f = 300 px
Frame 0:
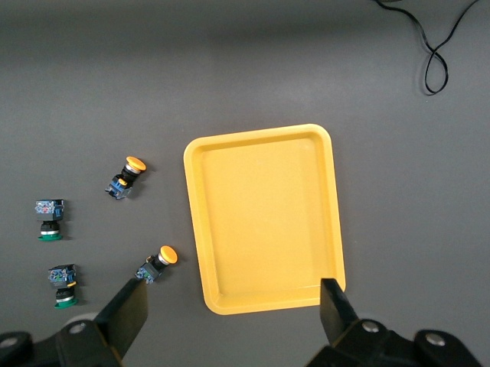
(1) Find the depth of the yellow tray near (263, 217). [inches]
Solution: 22 in
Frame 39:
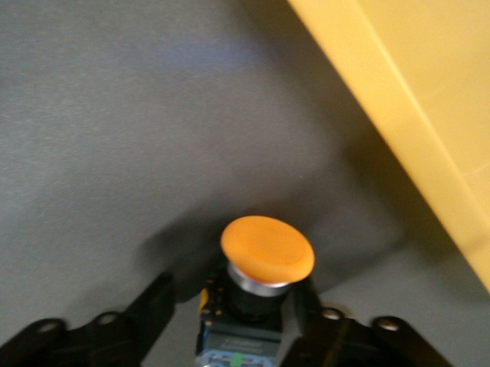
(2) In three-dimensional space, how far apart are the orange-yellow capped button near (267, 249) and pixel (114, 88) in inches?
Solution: 3 in
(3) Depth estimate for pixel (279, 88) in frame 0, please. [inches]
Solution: 22 in
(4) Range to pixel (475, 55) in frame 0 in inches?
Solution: 21 in
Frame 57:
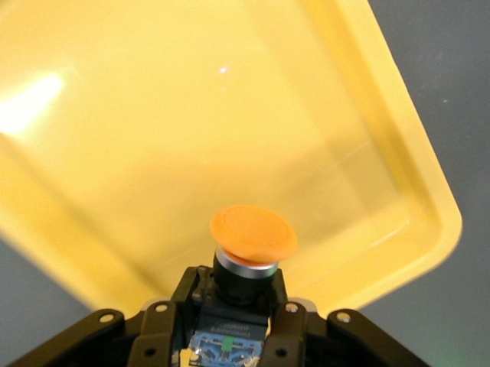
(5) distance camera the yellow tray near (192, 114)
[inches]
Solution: 8 in
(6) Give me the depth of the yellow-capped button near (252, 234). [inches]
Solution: 5 in
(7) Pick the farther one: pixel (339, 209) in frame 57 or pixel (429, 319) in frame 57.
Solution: Pixel (429, 319) in frame 57
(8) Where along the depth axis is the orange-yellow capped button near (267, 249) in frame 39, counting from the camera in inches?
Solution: 5 in
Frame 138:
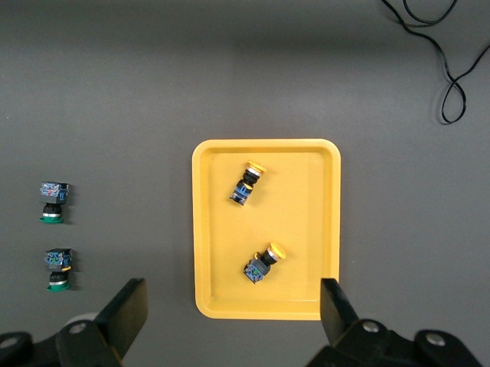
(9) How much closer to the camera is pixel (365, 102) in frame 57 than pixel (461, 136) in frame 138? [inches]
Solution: 13 in
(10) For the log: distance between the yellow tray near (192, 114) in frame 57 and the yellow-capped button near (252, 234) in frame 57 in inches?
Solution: 4 in
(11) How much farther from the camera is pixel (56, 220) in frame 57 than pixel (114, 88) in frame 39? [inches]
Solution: 4 in
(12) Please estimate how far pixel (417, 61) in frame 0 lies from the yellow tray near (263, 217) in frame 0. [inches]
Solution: 16 in
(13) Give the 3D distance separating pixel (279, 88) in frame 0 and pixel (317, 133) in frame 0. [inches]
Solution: 4 in
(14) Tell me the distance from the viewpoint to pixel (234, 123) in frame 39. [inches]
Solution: 5 in
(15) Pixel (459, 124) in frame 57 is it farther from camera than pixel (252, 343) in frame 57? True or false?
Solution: True
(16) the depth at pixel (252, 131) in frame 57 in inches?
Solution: 8 in
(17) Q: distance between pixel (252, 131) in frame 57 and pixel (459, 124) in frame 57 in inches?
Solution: 6 in
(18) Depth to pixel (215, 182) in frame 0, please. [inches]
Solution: 22 in
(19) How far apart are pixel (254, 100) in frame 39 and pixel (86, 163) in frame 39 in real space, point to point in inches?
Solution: 3 in
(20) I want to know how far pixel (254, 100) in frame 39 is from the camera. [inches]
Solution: 5 in
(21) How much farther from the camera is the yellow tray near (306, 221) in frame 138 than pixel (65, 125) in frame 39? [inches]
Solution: 18 in
